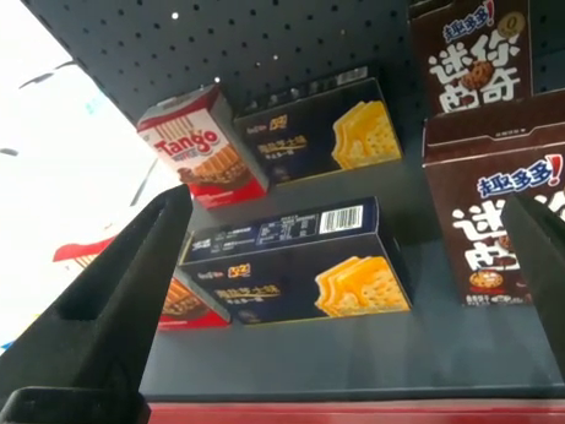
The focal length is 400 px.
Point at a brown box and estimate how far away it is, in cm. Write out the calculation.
Position in the image: (471, 32)
Opposite edges: (419, 57), (529, 50)
Apparent size = √((529 − 419)² + (57 − 50)²) = 110 px
True size ≈ 9.3 cm
Distance = focal length × true size / apparent size = 400 × 9.3 / 110 = 33.8 cm
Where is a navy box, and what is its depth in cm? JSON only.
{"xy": [303, 265], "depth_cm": 29.4}
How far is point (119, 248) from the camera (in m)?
0.098
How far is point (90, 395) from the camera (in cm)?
7.0
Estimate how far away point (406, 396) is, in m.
0.294
